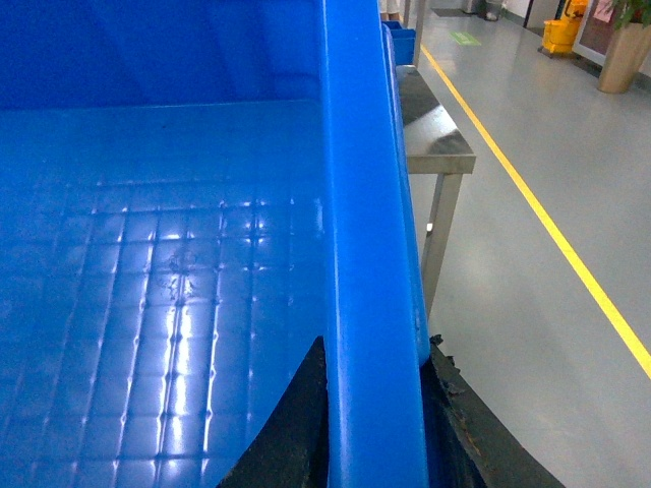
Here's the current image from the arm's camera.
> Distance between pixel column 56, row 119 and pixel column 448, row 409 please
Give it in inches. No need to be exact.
14 inches.
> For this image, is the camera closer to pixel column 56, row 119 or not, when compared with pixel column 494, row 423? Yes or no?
No.
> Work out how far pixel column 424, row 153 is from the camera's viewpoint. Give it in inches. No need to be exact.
32 inches.
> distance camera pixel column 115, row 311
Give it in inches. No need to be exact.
9 inches.
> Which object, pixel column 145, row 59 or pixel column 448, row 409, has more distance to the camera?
Pixel column 145, row 59.
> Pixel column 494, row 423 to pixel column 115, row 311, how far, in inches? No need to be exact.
9 inches.
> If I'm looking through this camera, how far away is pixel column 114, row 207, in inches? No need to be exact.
10 inches.
